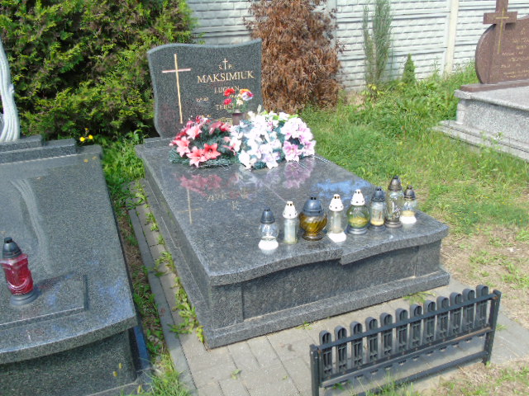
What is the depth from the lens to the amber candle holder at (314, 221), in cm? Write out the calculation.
Edges: (312, 196), (312, 241)
Actual size parallel to the image plane ≈ 22.8 cm
Size in the image = 241 - 196 = 45 px
Focal length ≈ 440 px
Distance = focal length · actual size / size in the image = 440 · 22.8 / 45 = 222.9 cm
